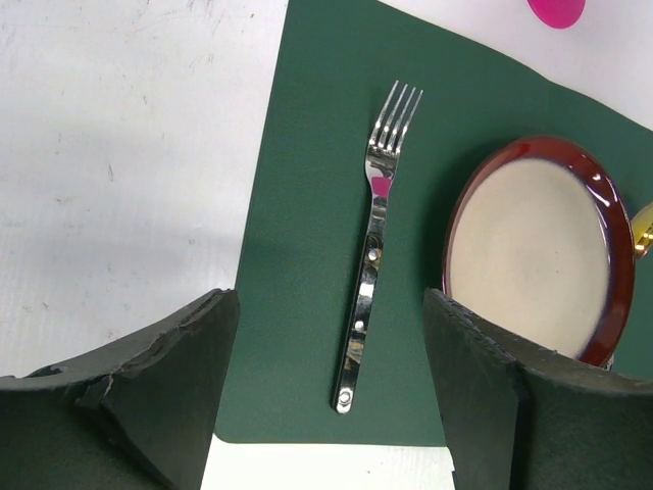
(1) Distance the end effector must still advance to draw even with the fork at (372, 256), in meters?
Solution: About 0.078 m
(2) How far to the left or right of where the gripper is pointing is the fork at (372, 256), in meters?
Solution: Right: 0.028 m
